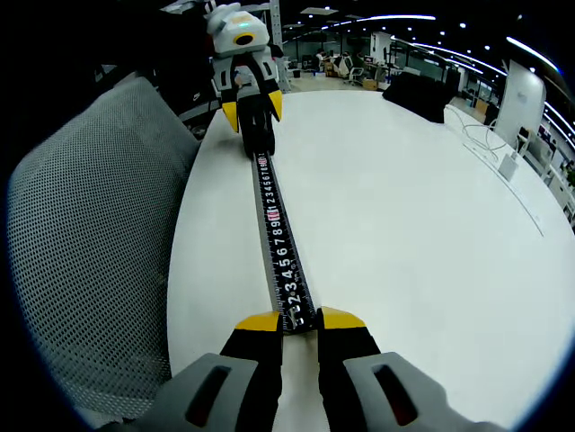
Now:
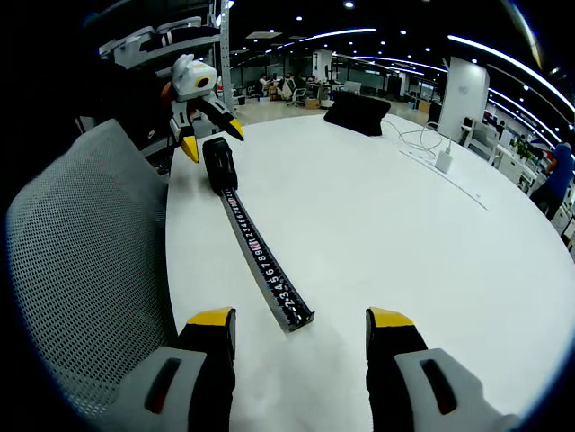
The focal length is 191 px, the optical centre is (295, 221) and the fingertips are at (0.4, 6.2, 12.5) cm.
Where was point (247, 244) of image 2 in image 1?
[264, 212]
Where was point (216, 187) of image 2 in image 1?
[248, 149]
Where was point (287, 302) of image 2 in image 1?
[291, 297]
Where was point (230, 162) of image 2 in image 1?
[267, 121]
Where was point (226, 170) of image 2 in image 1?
[262, 130]
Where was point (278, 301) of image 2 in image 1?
[281, 293]
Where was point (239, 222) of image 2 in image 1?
[263, 185]
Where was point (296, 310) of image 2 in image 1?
[301, 310]
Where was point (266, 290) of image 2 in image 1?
[270, 273]
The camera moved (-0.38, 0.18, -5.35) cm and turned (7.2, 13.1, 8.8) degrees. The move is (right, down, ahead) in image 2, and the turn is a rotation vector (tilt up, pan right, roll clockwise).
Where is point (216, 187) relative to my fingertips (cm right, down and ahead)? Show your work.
Same point in image 1: (248, 149)
Lens distortion: too large to triangulate
Depth by eye ≈ 29.9 cm
Right of the camera ≈ -13.3 cm
Down from the camera ≈ -5.7 cm
Offset = (right, down, depth) - fingertips = (-13.3, -5.7, 29.9) - (0.4, 6.2, 12.5) = (-13.7, -11.9, 17.4) cm
If I closed now, would that point be between the fingertips? no
